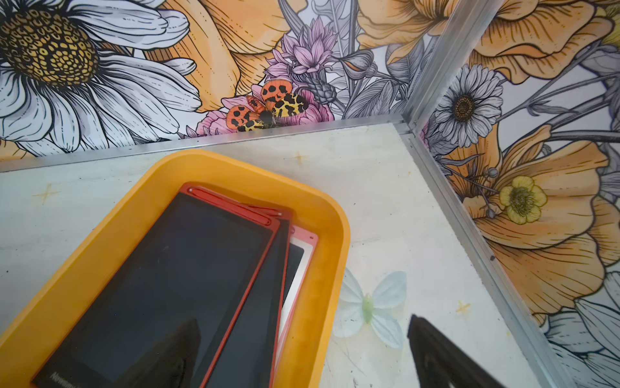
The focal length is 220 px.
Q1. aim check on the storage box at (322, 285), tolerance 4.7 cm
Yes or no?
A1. no

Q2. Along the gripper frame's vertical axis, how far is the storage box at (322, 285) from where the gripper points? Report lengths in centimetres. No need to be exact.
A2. down by 9 cm

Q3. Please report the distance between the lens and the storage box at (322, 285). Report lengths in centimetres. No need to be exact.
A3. 24 cm

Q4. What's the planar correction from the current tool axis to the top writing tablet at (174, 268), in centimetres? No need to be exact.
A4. left by 16 cm, down by 9 cm

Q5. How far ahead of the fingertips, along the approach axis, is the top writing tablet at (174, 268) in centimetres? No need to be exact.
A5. 13 cm

